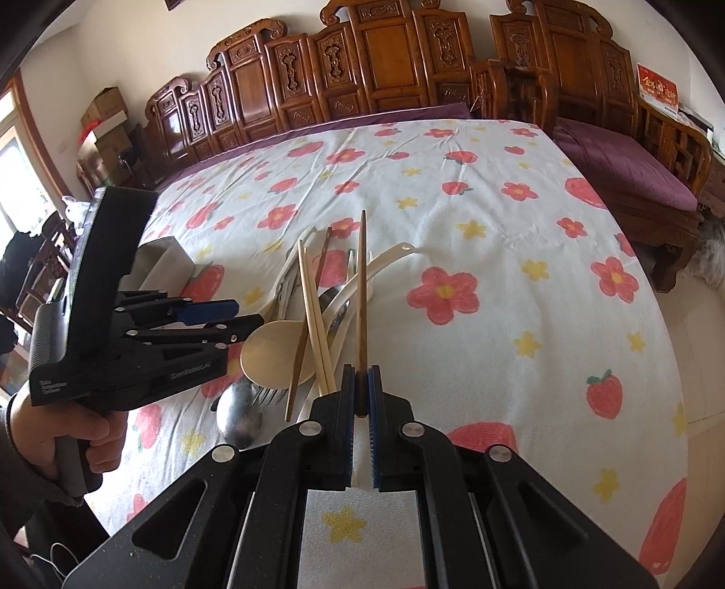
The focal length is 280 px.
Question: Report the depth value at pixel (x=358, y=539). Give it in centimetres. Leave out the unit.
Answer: 11.7

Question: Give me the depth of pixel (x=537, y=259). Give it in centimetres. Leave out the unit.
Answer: 20.7

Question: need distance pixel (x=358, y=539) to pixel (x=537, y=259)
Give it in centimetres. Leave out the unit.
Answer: 25.0

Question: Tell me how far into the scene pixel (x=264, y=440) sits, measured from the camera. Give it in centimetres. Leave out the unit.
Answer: 16.8

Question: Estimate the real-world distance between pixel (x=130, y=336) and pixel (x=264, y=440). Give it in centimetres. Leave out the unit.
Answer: 11.1

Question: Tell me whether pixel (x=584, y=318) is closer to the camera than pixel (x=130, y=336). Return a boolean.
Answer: False

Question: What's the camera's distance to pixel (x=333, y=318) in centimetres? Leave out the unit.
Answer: 20.1

